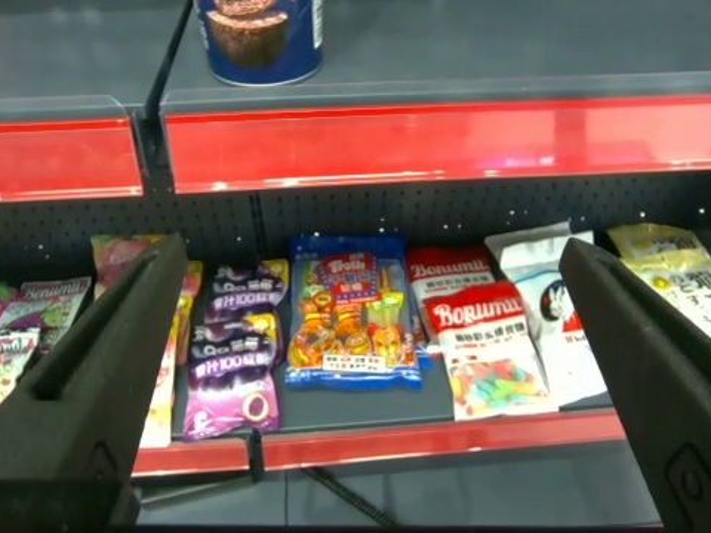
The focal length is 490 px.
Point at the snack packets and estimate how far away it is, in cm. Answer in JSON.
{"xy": [341, 310], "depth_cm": 62.0}
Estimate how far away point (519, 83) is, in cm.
25.6
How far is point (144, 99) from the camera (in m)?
0.256
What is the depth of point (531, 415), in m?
0.566
